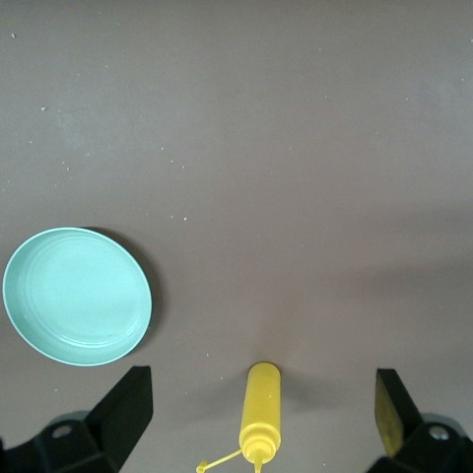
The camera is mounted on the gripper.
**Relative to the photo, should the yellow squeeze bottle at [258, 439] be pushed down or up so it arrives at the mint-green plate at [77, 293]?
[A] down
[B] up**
[B] up

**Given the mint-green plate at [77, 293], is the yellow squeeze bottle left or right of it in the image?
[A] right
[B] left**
[A] right

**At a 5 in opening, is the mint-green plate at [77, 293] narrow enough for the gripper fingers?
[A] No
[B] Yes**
[A] No

